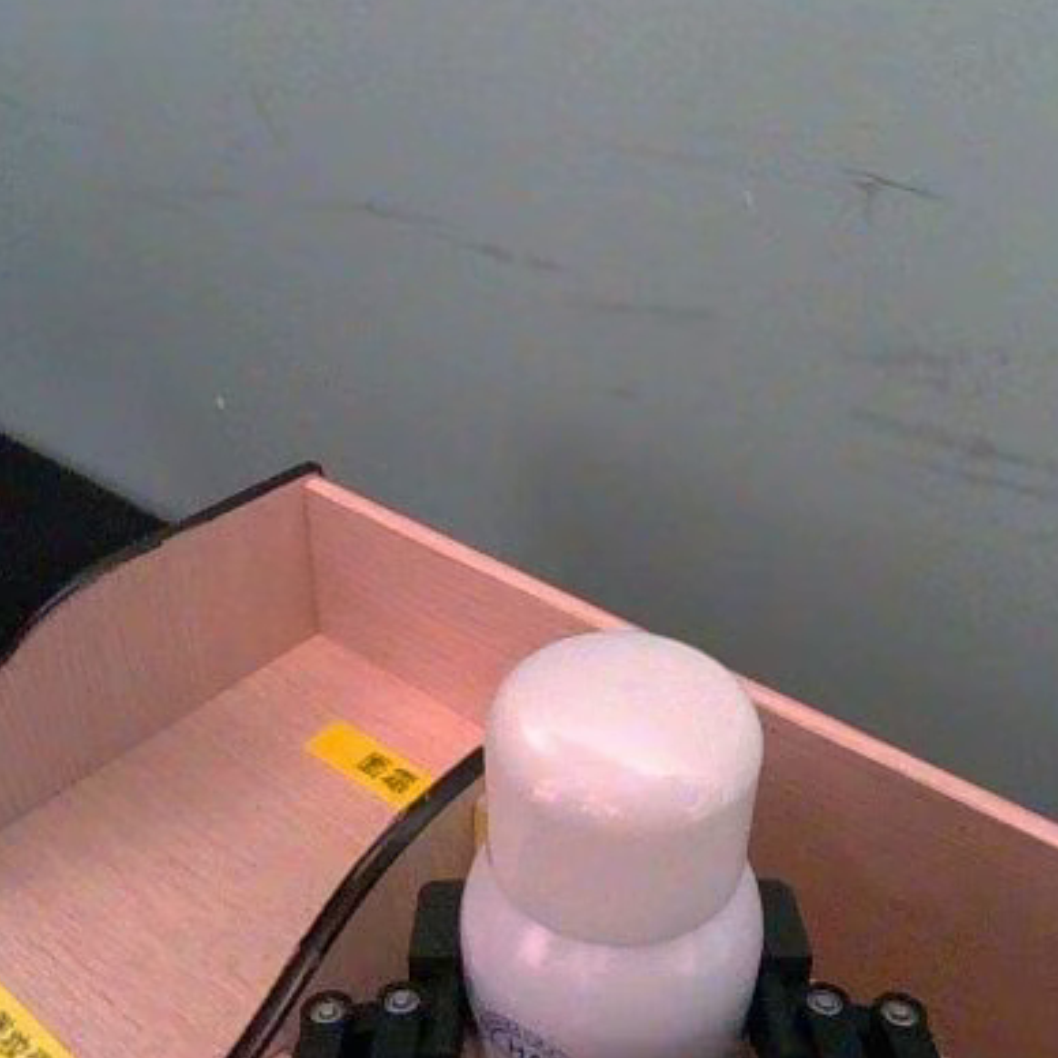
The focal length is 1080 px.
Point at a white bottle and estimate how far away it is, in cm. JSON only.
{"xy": [612, 909], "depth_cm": 12.6}
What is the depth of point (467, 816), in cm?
21.7
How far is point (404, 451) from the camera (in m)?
0.411
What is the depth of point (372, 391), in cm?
40.6
